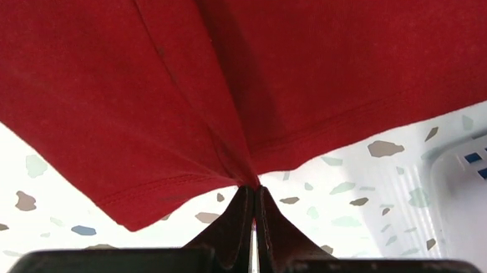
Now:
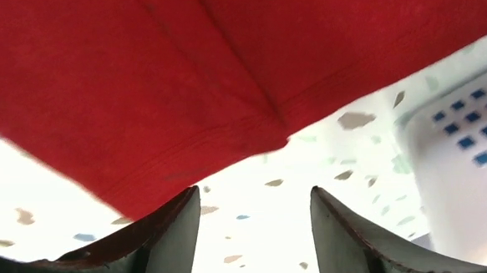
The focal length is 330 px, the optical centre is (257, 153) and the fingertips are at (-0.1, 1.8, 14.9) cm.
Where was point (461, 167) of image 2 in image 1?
out of view
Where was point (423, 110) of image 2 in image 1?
[453, 149]
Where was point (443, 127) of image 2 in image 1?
[478, 170]
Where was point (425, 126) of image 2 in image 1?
[456, 165]
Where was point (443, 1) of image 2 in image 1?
out of view
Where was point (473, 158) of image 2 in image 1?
out of view
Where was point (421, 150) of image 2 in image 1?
[451, 189]
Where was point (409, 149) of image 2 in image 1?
[435, 185]
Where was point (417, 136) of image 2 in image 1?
[446, 174]
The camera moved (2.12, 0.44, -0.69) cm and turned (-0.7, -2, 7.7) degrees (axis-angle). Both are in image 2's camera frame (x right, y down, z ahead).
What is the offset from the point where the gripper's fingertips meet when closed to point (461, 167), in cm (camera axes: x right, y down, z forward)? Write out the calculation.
Same point in image 1: out of view, so can't triangulate
Depth: about 14.2 cm
Right of the camera = (x - centre x) * depth / focal length = (461 - 257) * 14.2 / 330 = 8.8 cm
Down from the camera = (y - centre y) * depth / focal length = (167 - 153) * 14.2 / 330 = 0.6 cm
From the fingertips = (right, down, depth) - fingertips = (8.8, 0.6, 14.2) - (-0.1, 1.8, 14.9) = (8.9, -1.2, -0.7) cm
Between the fingers? no
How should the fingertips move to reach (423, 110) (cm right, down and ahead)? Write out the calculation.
Same point in image 1: (453, 149)
Lens distortion: small
Without the rotation = (453, 149) rotated by (0.7, 2, -7.7) degrees = (466, 117)
Shift in x = 466 - 423 = 43 px
Pixels from centre = 466 - 257 = 209 px
Depth = (focal length * move right - pixels from centre * move ahead) / shift = (330 * 2.12 - 209 * (-0.69)) / 43 = (699.6 - (-144.21)) / 43 = 843.81 / 43 = 19.6 cm
Right of the camera = (x - centre x) * depth / focal length = (423 - 257) * 19.6 / 330 = 9.9 cm
Down from the camera = (y - centre y) * depth / focal length = (110 - 153) * 19.6 / 330 = -2.6 cm
From the fingertips = (right, down, depth) - fingertips = (9.9, -2.6, 19.6) - (-0.1, 1.8, 14.9) = (10.0, -4.4, 4.7) cm
Between the fingers? no
